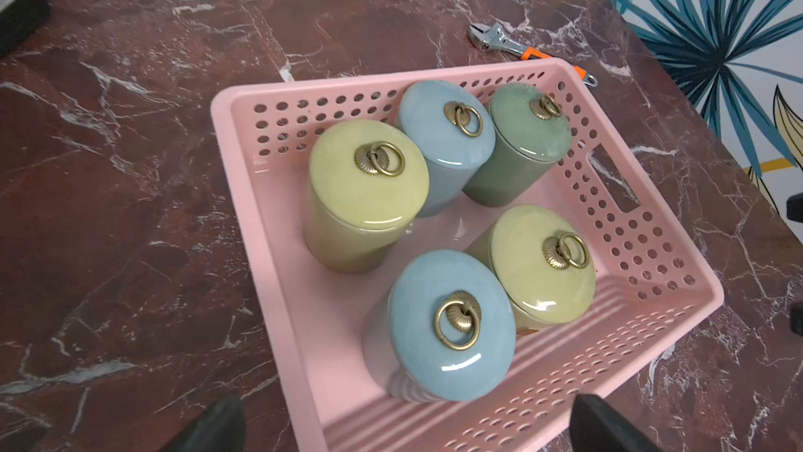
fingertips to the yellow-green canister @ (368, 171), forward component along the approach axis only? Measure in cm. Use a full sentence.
Only counting the approach direction, the yellow-green canister @ (368, 171) is forward of the fingertip plane by 13.7 centimeters.
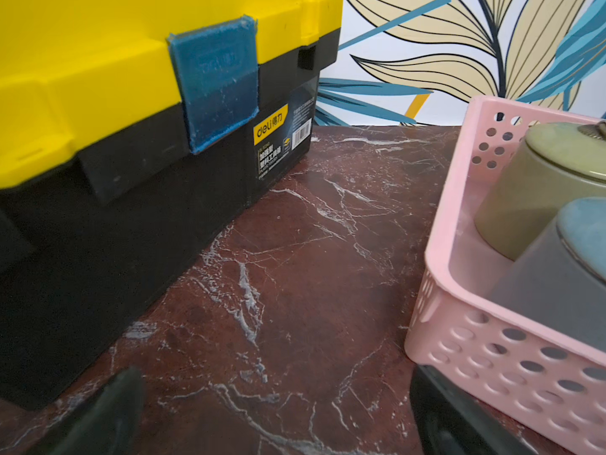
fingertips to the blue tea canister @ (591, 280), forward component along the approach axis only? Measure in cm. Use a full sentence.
Only counting the approach direction, the blue tea canister @ (591, 280) is forward of the fingertip plane by 4.5 centimeters.
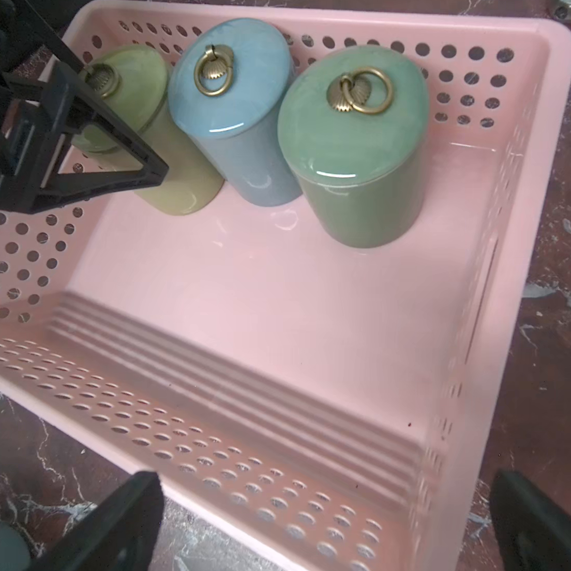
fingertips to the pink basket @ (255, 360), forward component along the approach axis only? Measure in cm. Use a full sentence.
Only counting the approach direction, the pink basket @ (255, 360) is forward of the fingertip plane by 13.6 centimeters.
